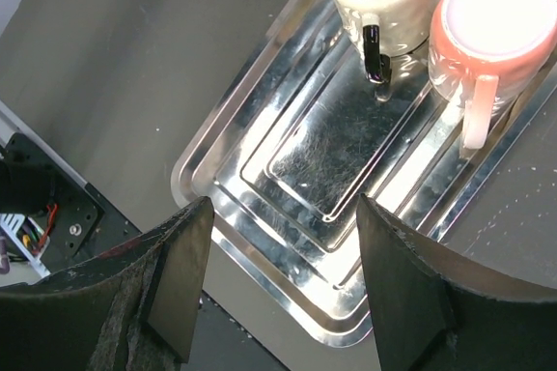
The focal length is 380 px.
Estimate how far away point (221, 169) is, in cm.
40.7
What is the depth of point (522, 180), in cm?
31.1
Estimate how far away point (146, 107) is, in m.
0.458
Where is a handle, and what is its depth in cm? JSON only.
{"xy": [478, 114], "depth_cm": 27.5}
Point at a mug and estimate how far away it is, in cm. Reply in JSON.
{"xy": [499, 15], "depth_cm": 25.2}
